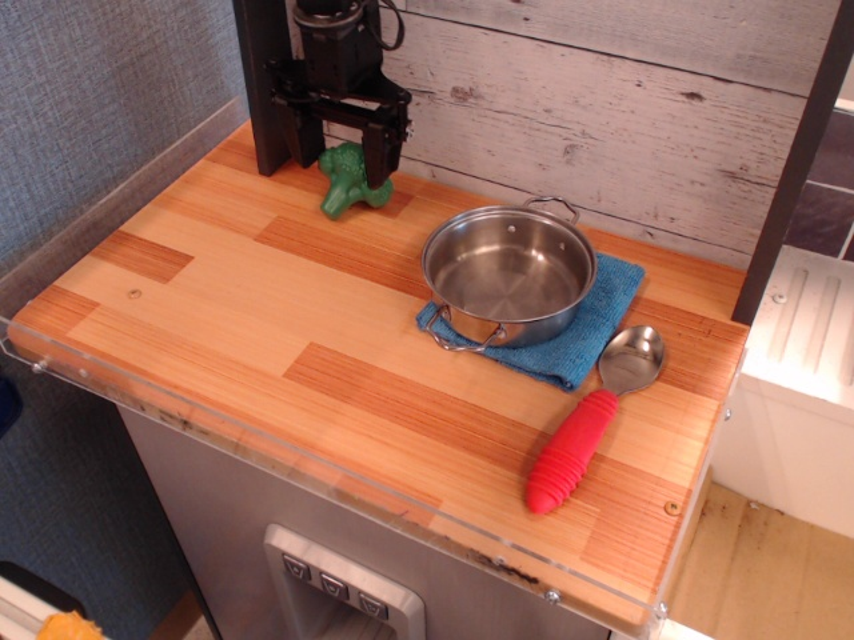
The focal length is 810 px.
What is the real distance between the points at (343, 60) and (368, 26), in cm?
3.0
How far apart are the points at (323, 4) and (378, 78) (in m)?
0.060
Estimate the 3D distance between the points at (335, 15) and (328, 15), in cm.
0.4
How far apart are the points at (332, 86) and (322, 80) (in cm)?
0.8
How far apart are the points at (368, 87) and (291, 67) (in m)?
0.056
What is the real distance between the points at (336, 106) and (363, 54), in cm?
3.8
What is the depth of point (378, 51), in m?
0.502
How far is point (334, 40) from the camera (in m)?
0.462
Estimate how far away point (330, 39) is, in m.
0.462
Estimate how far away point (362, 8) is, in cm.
47.0
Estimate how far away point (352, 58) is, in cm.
47.9
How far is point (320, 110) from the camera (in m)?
0.513
